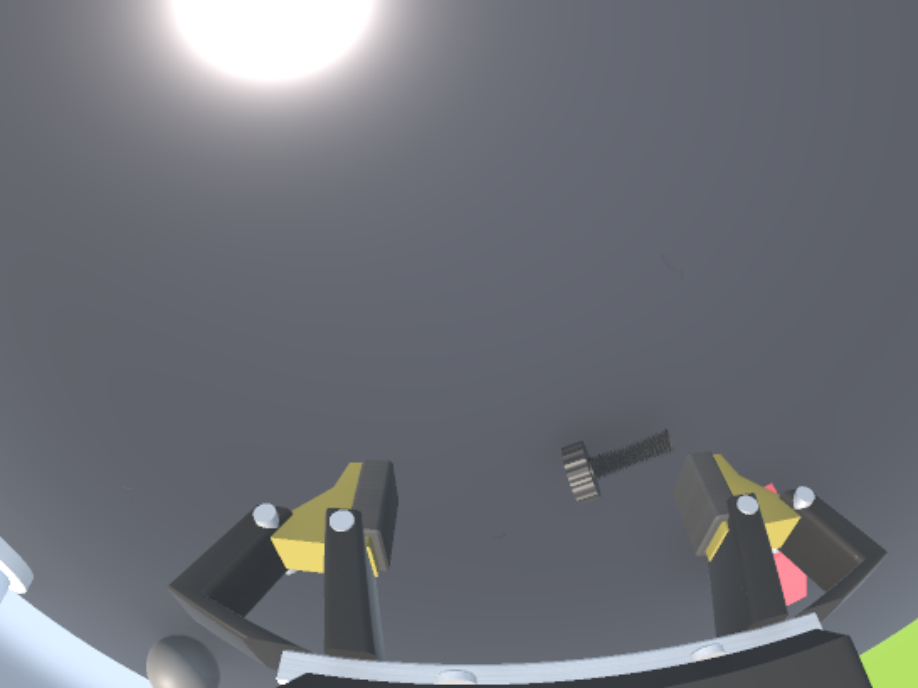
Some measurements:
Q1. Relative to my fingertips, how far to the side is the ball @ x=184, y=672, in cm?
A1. left: 21.3 centimetres

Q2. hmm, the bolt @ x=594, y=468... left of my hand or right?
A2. right

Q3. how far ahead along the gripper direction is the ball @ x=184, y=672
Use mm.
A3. about 12 millimetres

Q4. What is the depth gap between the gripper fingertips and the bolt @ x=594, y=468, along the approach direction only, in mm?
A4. about 31 millimetres

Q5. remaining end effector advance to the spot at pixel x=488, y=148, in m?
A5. about 0.043 metres

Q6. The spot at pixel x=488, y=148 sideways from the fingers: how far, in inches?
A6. left: 0.4 inches

